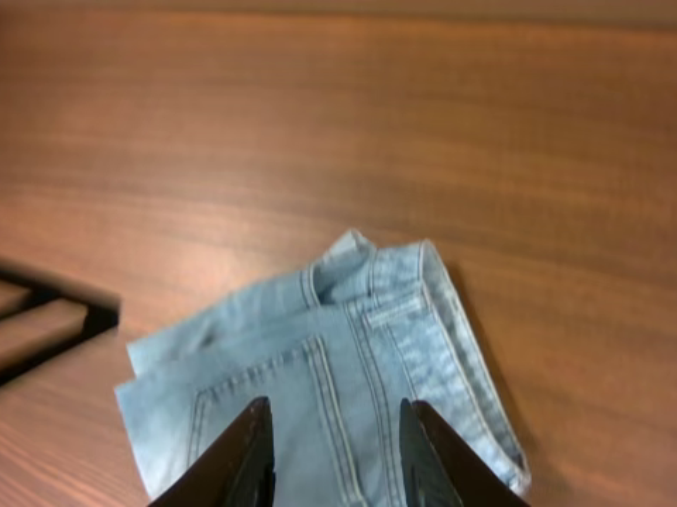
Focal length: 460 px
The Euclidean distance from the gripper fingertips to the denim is 24 cm.
